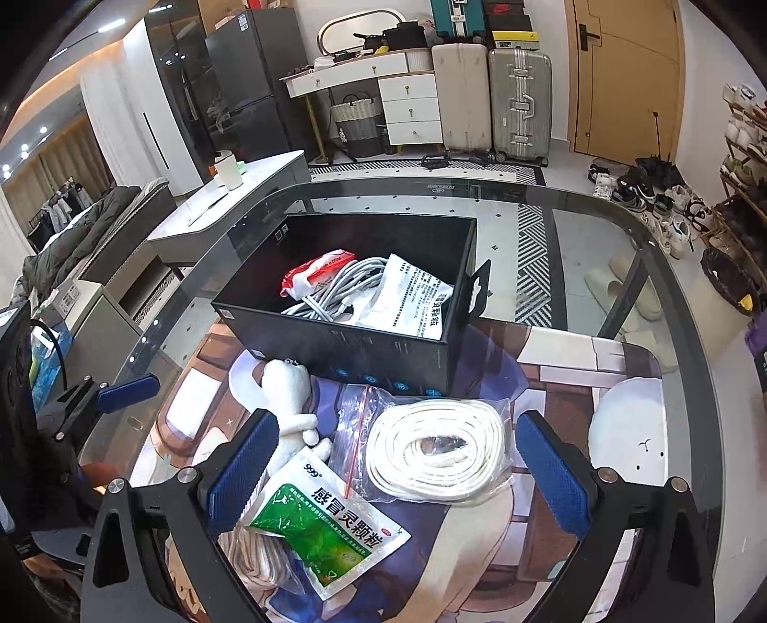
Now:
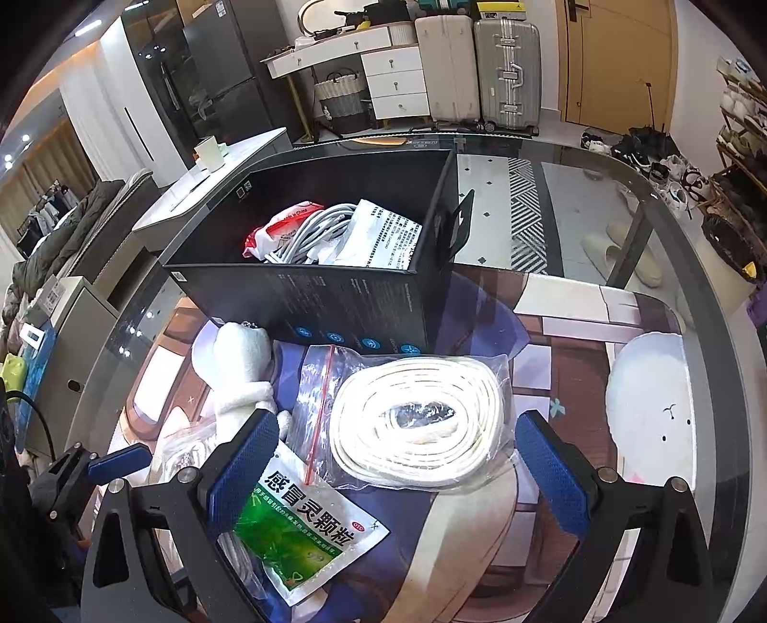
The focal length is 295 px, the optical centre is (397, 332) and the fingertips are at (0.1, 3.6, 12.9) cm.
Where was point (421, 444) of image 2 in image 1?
[440, 467]
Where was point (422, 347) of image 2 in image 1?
[443, 392]
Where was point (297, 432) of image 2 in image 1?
[338, 455]
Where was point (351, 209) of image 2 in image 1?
[382, 263]
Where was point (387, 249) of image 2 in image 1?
[413, 303]
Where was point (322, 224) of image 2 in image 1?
[356, 275]
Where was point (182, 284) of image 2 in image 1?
[227, 319]
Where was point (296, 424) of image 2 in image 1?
[336, 450]
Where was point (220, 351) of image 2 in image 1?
[268, 386]
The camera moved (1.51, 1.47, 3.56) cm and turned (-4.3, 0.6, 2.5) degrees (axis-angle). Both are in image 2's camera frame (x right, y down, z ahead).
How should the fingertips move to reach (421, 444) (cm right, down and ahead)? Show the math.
In image 1: (440, 467)
Lens distortion: too large to triangulate
Depth by eye ≈ 12.2 cm
Right of the camera ≈ 1.0 cm
Down from the camera ≈ 4.9 cm
From the fingertips = (right, down, depth) − fingertips = (1.0, 4.9, 12.2) − (0.1, 3.6, 12.9) = (0.9, 1.3, -0.7) cm
Would closing now pinch that exact spot? maybe
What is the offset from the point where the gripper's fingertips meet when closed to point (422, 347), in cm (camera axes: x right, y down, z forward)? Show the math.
In image 1: (443, 392)
Lens distortion: too large to triangulate
Depth by eye ≈ 14.2 cm
Right of the camera = (x − centre x) × depth ÷ focal length = (422 − 397) × 14.2 ÷ 295 = 1.2 cm
Down from the camera = (y − centre y) × depth ÷ focal length = (347 − 332) × 14.2 ÷ 295 = 0.7 cm
From the fingertips = (right, down, depth) − fingertips = (1.2, 0.7, 14.2) − (0.1, 3.6, 12.9) = (1.1, -2.9, 1.3) cm
Would closing now pinch that exact spot? no
